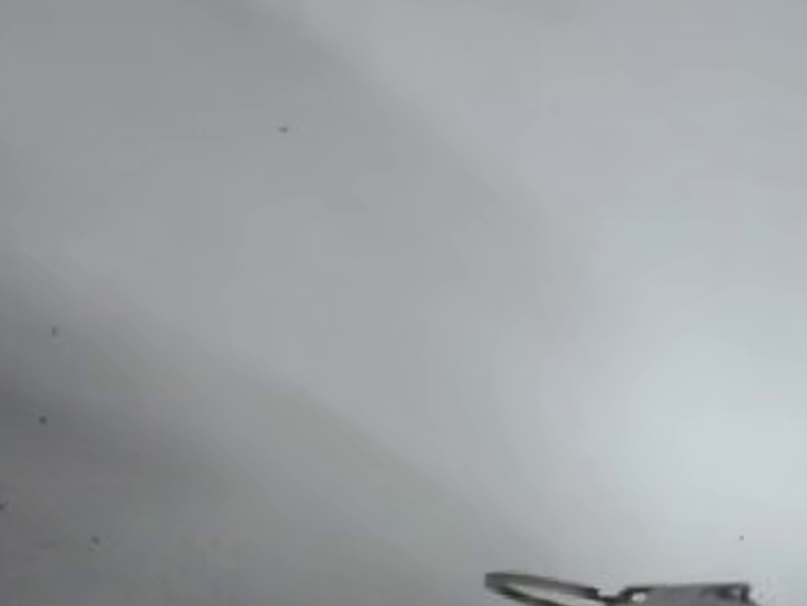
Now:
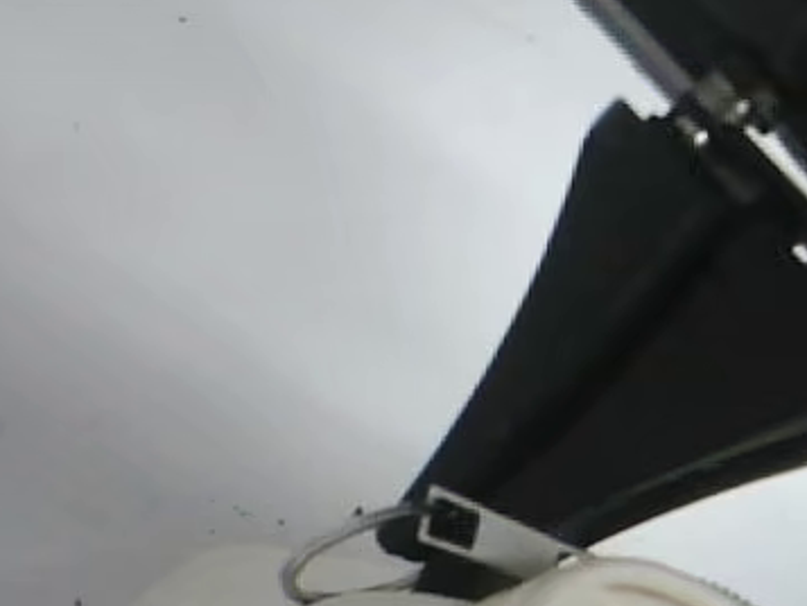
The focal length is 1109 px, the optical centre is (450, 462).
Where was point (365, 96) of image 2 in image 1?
[484, 195]
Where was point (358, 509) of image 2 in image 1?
out of view
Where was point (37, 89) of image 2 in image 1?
[169, 182]
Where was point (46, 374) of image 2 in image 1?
[169, 475]
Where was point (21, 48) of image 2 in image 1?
[154, 140]
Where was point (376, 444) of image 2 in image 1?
[487, 550]
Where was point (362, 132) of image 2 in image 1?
[481, 232]
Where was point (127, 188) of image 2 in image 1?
[253, 285]
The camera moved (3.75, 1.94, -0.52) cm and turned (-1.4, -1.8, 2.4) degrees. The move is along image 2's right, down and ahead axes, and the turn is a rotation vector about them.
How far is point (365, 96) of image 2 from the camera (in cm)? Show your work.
In image 1: (484, 195)
Lens distortion: small
With the camera's turn undone = (484, 195) rotated by (1.4, 1.8, -2.4) degrees = (507, 164)
Shift in x = 507 - 365 = 142 px
Pixels from centre = 507 - 450 = 57 px
Depth = (focal length * move right - pixels from centre * move ahead) / shift = (1109 * 3.75 - 57 * (-0.52)) / 142 = (4158.75 - (-29.64)) / 142 = 4188.39 / 142 = 29.5 cm
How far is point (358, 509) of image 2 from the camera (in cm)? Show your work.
In image 1: out of view, so can't triangulate
Estimated depth: about 27.6 cm
